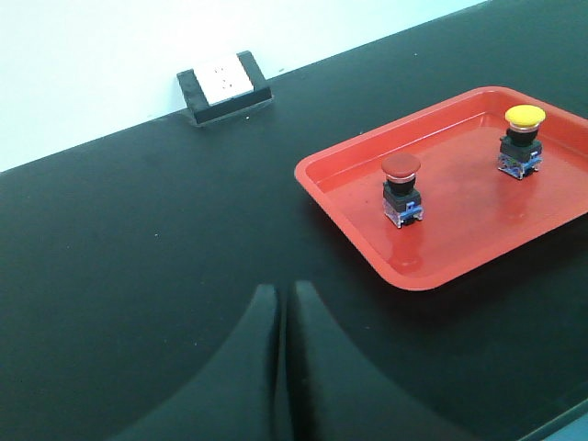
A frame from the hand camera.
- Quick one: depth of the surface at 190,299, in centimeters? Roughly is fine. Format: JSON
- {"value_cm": 48}
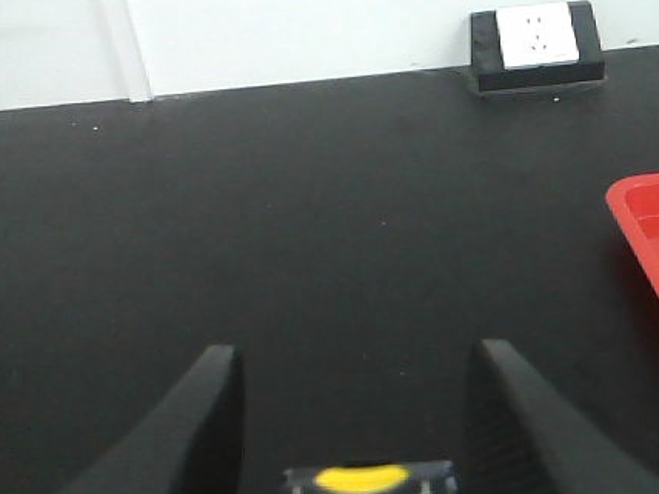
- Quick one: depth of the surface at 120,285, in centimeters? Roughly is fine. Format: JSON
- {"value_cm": 66}
